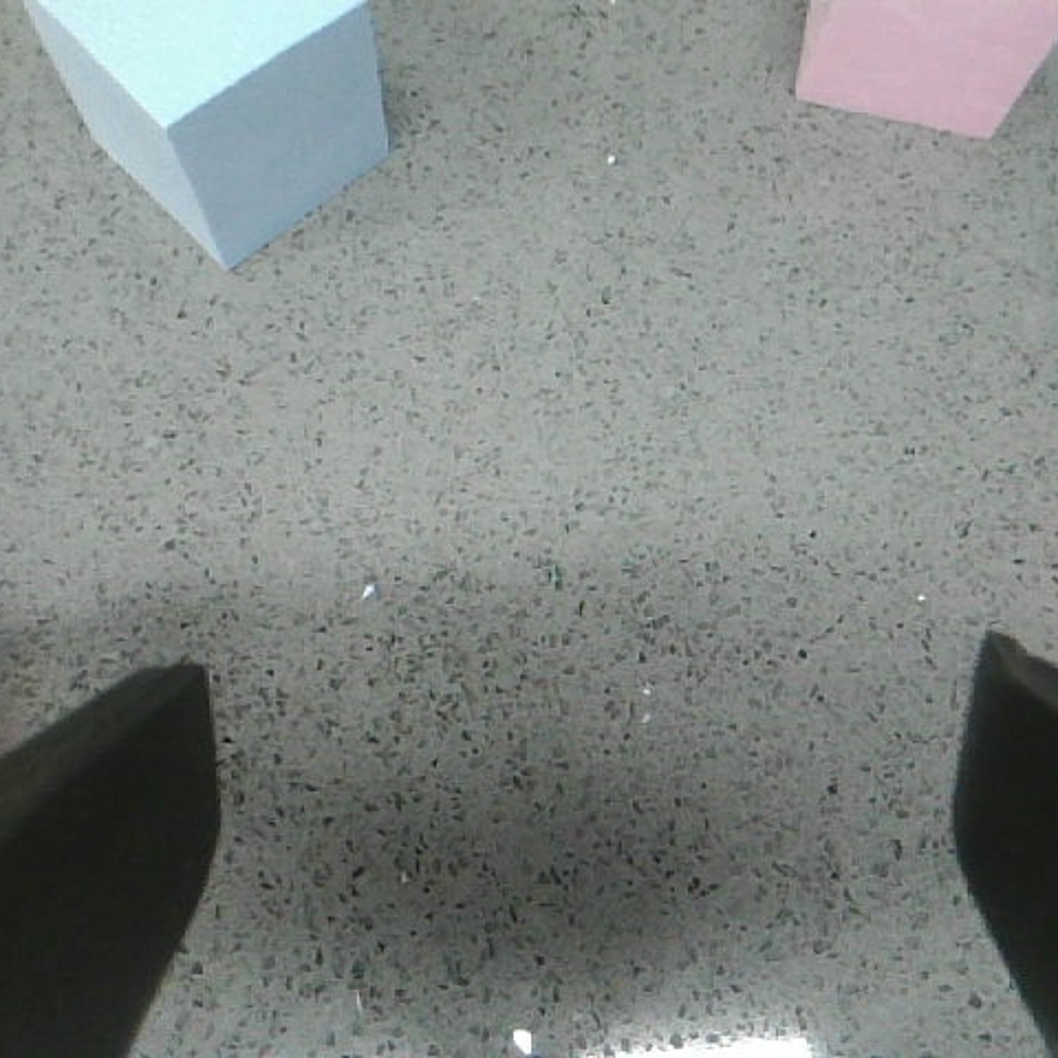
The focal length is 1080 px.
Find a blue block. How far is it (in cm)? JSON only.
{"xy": [241, 109], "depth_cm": 25.8}
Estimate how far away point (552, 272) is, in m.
0.309
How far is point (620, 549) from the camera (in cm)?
28.1
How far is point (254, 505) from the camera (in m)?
0.277
